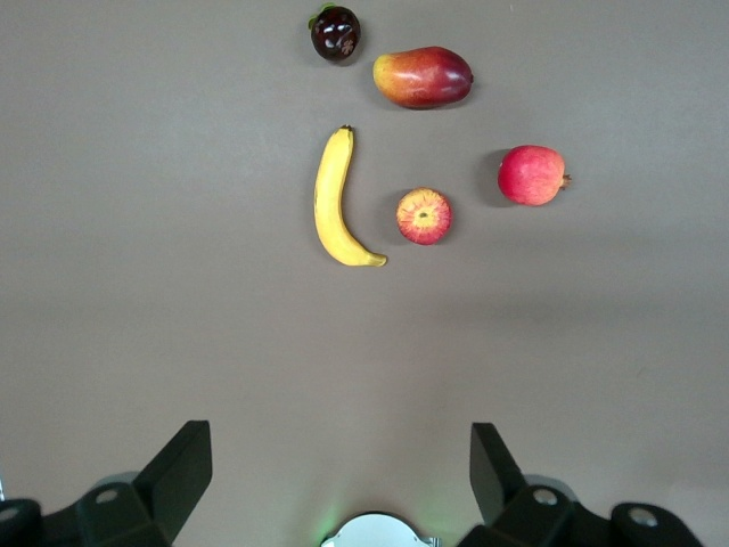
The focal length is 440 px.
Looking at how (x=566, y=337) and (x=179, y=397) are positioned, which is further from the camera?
(x=179, y=397)

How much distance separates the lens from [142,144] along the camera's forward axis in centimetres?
61.7

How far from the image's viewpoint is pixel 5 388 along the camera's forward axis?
71.9 centimetres

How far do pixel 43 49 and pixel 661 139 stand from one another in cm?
83.5

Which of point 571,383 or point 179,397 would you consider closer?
point 571,383

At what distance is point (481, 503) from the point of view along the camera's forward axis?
5.30 inches

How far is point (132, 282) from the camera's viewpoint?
26.14 inches

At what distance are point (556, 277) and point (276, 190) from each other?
0.41 metres

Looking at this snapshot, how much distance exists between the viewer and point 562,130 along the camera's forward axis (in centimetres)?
57.7

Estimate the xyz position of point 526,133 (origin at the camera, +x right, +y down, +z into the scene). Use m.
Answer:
(0.210, -0.191, 0.581)

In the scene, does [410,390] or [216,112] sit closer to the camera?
[216,112]

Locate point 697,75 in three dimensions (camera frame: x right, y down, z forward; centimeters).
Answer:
(41.5, -25.5, 55.2)

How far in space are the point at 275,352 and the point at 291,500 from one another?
0.26m

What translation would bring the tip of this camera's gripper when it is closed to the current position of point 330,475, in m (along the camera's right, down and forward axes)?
(-0.050, 0.259, 0.552)

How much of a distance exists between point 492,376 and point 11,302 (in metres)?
0.75

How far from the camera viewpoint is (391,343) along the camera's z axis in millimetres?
660

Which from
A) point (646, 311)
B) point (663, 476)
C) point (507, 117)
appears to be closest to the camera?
point (507, 117)

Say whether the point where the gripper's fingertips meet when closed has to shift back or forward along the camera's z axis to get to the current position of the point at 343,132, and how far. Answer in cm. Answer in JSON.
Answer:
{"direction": "forward", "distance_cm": 41.0}

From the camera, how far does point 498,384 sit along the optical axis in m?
0.66

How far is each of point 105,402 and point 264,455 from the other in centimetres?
27.4

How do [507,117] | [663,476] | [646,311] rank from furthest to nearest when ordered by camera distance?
[663,476] > [646,311] > [507,117]

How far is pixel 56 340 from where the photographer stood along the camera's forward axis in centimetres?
69.4

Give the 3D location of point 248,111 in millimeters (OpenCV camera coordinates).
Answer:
(-162, -228, 599)

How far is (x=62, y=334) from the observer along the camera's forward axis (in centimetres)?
69.1

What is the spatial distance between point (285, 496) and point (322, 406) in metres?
0.18

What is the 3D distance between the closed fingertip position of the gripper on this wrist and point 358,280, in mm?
481

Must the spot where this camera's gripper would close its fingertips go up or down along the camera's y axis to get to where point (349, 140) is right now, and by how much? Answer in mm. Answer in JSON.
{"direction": "up", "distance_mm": 242}
